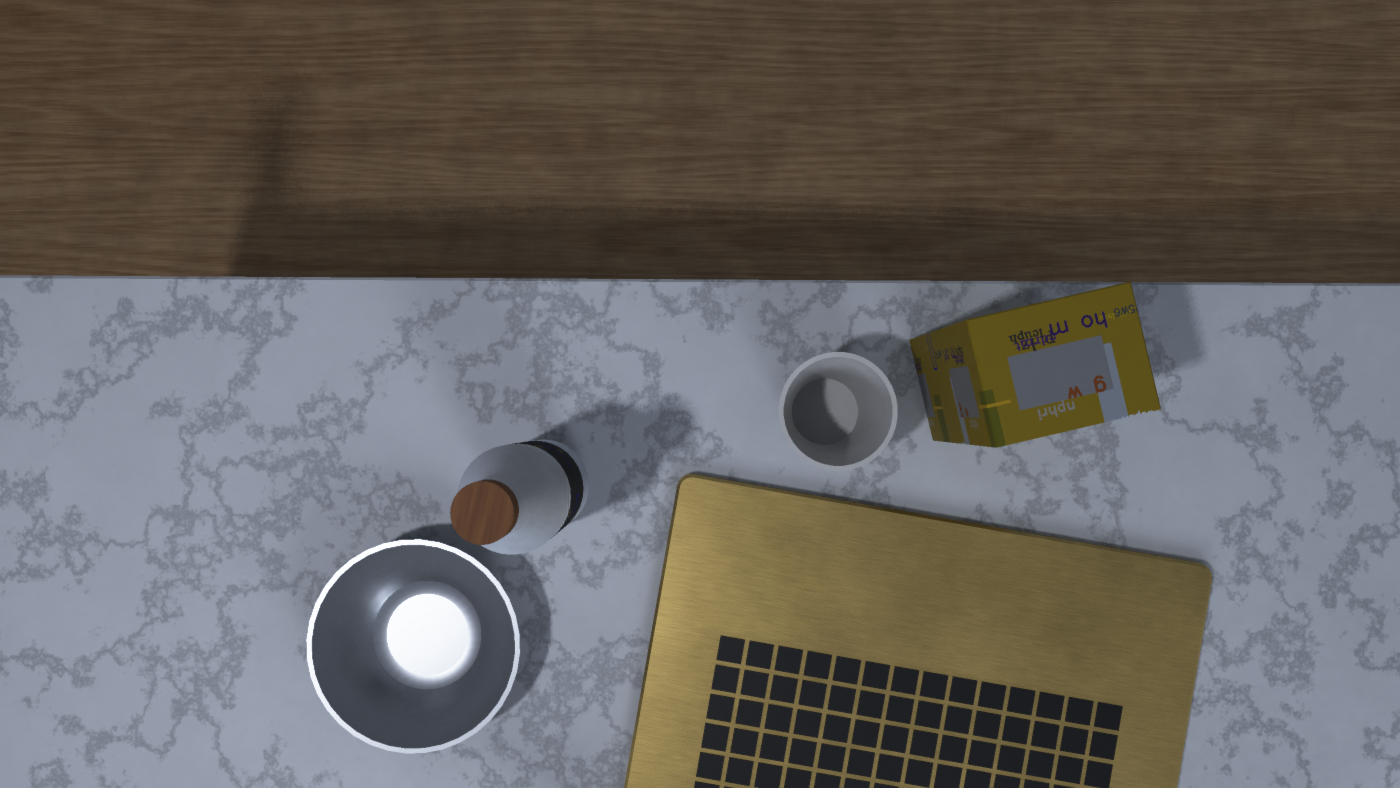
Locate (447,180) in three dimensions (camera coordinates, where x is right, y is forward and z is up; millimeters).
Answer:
(-335, 1656, 283)

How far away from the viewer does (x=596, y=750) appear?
2.679ft

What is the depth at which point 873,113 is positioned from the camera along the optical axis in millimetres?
1658

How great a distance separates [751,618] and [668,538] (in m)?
0.074

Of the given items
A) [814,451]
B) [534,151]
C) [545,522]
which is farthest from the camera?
[534,151]

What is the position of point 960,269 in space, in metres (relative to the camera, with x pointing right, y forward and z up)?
(0.345, 1.654, 0.165)

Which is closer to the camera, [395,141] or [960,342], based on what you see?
[960,342]

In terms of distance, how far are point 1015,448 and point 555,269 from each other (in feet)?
3.104

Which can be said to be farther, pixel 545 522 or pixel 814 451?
pixel 814 451

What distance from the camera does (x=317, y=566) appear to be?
0.818 meters

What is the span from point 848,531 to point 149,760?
48.0cm

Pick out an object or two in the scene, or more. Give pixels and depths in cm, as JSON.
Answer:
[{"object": "cup", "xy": [838, 411], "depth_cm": 81.6}, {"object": "bottle", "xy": [519, 496], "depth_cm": 61.7}]

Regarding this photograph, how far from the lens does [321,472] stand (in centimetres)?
81.9

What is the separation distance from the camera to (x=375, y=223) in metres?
1.655

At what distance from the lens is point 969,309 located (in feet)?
2.694

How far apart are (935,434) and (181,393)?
1.618 feet

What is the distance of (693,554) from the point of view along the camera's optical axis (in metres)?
0.807

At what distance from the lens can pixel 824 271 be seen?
1654 millimetres
